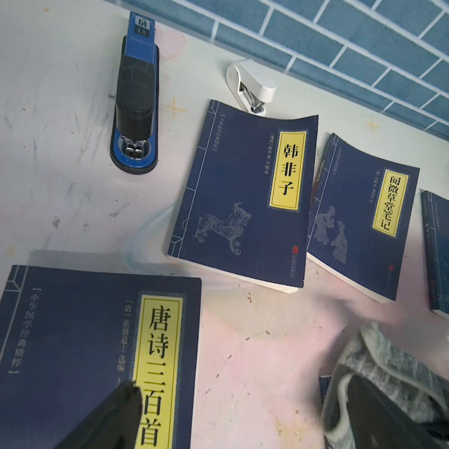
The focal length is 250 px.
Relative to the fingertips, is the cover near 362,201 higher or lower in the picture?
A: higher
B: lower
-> A
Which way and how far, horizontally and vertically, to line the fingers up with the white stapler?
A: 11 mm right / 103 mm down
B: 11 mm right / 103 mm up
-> B
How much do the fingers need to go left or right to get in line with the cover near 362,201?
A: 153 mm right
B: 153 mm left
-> A
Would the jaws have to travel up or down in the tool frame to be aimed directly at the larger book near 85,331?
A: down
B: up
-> A
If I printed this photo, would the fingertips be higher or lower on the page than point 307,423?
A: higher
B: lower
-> A
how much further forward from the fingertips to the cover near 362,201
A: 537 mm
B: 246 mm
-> B
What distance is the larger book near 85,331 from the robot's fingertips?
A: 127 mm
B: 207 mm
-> A
